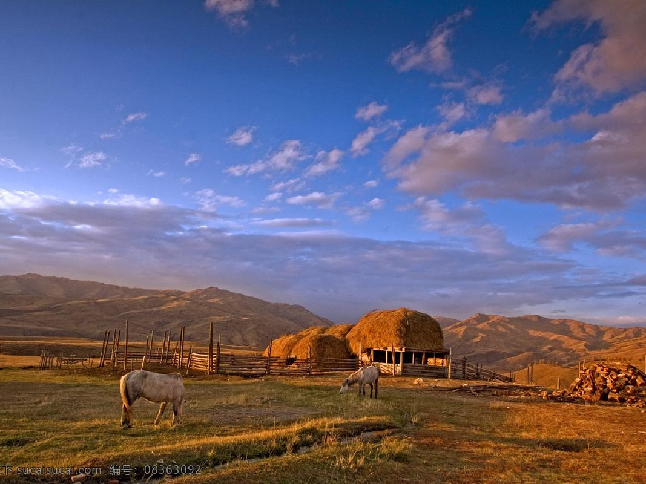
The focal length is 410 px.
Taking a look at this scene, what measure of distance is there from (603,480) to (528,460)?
1.30m

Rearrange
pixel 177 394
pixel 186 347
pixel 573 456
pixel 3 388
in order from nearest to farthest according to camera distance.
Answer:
pixel 573 456 → pixel 177 394 → pixel 3 388 → pixel 186 347

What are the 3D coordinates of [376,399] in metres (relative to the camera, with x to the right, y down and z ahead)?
(2.18, 6.47, 16.55)

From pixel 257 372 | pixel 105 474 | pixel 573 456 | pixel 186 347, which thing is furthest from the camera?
pixel 186 347

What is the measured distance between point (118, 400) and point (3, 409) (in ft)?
11.8

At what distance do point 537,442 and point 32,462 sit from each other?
33.4ft

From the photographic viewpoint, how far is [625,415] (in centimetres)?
1398

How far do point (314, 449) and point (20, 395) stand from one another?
14.2m

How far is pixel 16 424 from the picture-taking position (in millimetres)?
9801

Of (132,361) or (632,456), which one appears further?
(132,361)

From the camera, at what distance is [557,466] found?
7613 millimetres

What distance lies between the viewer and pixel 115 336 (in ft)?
101

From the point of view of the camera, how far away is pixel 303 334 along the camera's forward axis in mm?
40393

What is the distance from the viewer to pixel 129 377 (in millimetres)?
9589

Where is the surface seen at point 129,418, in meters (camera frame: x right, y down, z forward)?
(-4.50, 4.15, 9.49)

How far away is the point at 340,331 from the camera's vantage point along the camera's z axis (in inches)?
1662

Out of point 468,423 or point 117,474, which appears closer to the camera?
point 117,474

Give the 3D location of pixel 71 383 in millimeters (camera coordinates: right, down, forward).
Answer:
(-12735, 7229, 20613)

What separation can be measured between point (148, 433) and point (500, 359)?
6868 cm

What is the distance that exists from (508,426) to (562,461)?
12.5 feet

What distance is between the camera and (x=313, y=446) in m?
8.43

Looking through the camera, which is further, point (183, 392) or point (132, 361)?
point (132, 361)

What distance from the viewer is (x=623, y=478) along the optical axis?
6927mm
